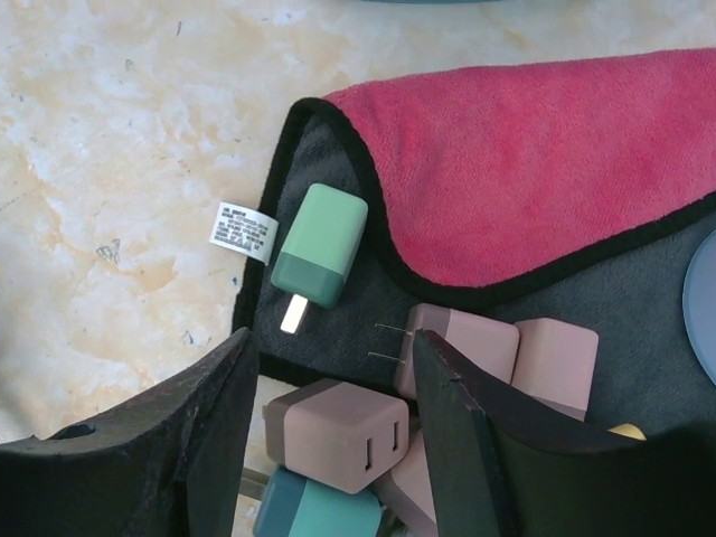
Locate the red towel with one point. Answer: (593,147)
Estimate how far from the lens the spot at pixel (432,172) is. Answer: About 8.6 inches from the camera.
